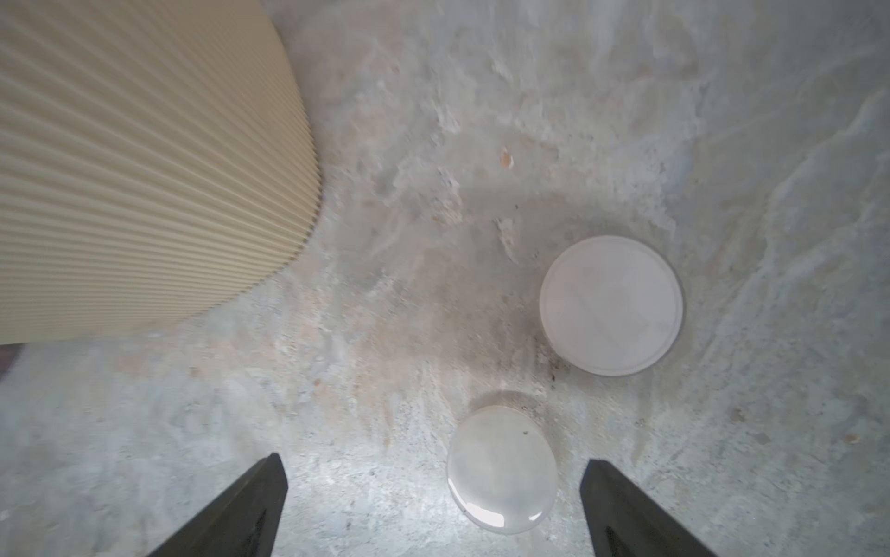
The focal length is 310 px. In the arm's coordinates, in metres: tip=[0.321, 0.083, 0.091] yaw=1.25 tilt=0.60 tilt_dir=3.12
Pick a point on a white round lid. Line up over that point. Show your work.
White round lid: at (610, 305)
Spot straight below the gripper: (462, 408)
Gap right in the image ~ 0.079 m
Gap up in the image ~ 0.055 m
Image right, in the arm's axes = (cos(yaw), sin(yaw)) = (cos(1.25), sin(1.25)) = (0.315, 0.949)
Image up, in the arm's axes = (-sin(yaw), cos(yaw)) = (-0.949, 0.315)
Move = gap right * image right + gap up * image up = 0.079 * (0.315, 0.949) + 0.055 * (-0.949, 0.315) = (-0.027, 0.092) m
Goal = tip + move = (0.321, 0.083) + (-0.027, 0.092) = (0.294, 0.175) m
Length of the move = sqrt((-0.027)**2 + 0.092**2) = 0.096 m
Lined up already (within 0.02 m)? 0.096 >= 0.02, so no
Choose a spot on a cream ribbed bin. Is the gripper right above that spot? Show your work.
Cream ribbed bin: at (144, 169)
Spot straight below the gripper: (462, 408)
Gap right in the image ~ -0.098 m
Gap up in the image ~ 0.091 m
Image right, in the arm's axes = (cos(yaw), sin(yaw)) = (cos(1.25), sin(1.25)) = (0.315, 0.949)
Image up, in the arm's axes = (-sin(yaw), cos(yaw)) = (-0.949, 0.315)
Move = gap right * image right + gap up * image up = -0.098 * (0.315, 0.949) + 0.091 * (-0.949, 0.315) = (-0.117, -0.064) m
Goal = tip + move = (0.321, 0.083) + (-0.117, -0.064) = (0.204, 0.019) m
Length of the move = sqrt((-0.117)**2 + (-0.064)**2) = 0.133 m
Lined up (within 0.02 m)? 0.133 >= 0.02, so no
